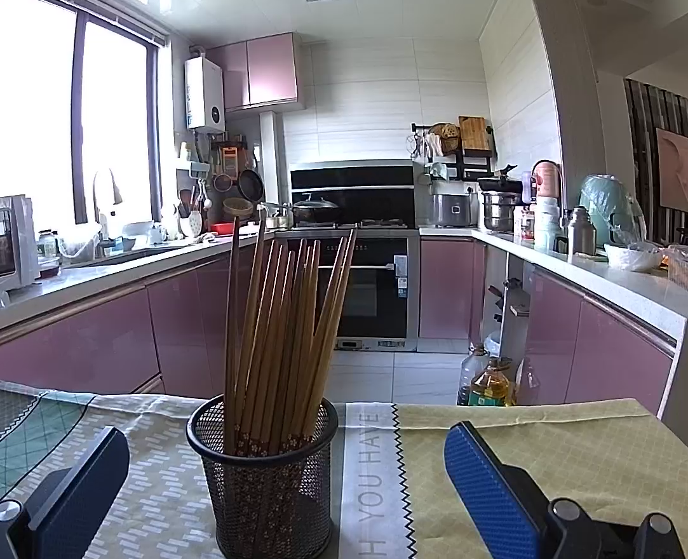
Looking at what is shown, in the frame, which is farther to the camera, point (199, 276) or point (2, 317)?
point (199, 276)

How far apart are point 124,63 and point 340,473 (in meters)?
2.52

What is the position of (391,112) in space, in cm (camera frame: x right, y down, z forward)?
(38.5, -125.7, 275.1)

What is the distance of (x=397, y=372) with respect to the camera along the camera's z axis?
2209 mm

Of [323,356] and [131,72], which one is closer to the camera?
[323,356]

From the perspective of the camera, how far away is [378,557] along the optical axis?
0.675ft

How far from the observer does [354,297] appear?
2474 mm

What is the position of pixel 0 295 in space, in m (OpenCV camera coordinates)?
(-0.676, 0.012, 0.555)

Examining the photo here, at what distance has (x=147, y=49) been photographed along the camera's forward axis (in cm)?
203.0

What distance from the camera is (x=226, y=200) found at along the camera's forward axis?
9.020 feet

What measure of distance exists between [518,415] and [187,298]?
1.29m

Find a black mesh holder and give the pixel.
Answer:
[267, 492]

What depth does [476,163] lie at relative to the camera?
106.24 inches

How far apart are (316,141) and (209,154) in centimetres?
80.0

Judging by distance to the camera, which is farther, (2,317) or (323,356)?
(2,317)

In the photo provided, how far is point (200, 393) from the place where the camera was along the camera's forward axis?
1.46m

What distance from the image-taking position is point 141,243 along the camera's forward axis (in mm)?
1846

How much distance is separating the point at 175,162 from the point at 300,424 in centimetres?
241.0
